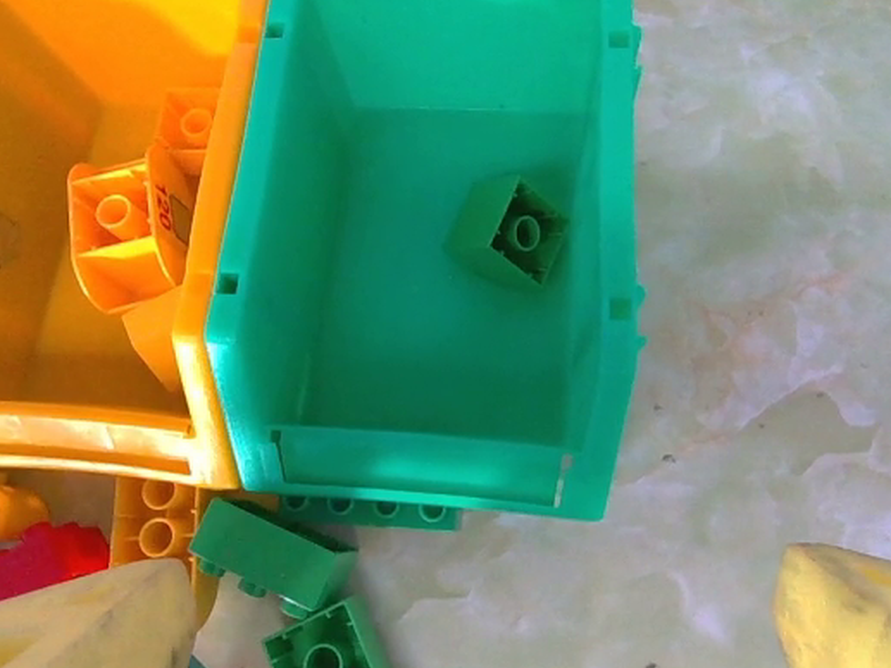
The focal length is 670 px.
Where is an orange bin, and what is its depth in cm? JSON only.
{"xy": [54, 62], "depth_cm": 27.6}
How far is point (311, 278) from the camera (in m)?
0.250
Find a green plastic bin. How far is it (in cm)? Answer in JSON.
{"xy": [443, 98], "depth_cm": 28.8}
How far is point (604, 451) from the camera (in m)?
0.202
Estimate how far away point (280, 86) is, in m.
0.213
